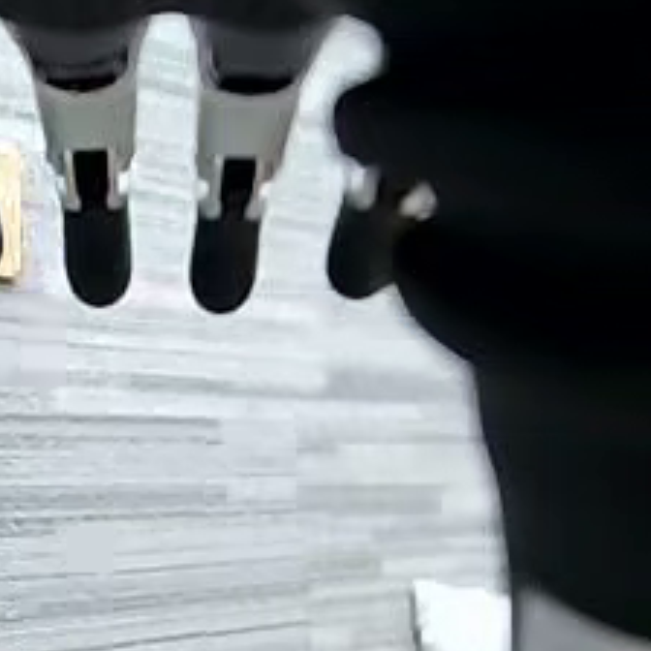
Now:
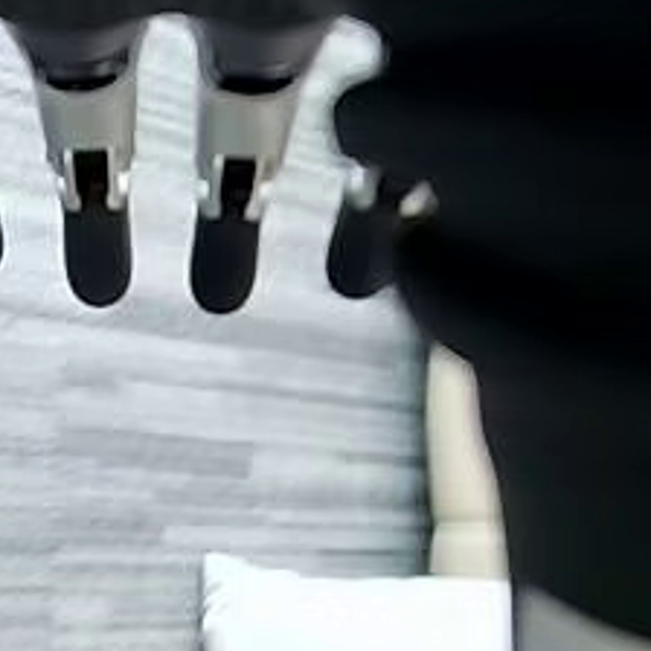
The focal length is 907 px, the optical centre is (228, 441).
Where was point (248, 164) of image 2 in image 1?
on the gripper
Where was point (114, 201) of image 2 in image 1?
on the gripper
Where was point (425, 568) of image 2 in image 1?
hidden
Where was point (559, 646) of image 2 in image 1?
on the gripper
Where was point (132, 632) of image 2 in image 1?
out of view
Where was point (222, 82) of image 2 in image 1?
on the gripper
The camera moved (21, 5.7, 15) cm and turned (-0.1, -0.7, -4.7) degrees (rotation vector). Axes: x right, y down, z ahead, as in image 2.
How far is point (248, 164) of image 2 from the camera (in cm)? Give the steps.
Match in image 1: it moves with the camera, so can't triangulate
Estimated depth ≈ 15.5 cm
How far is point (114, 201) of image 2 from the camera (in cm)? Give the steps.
Match in image 1: it moves with the camera, so can't triangulate
Estimated depth ≈ 17.6 cm
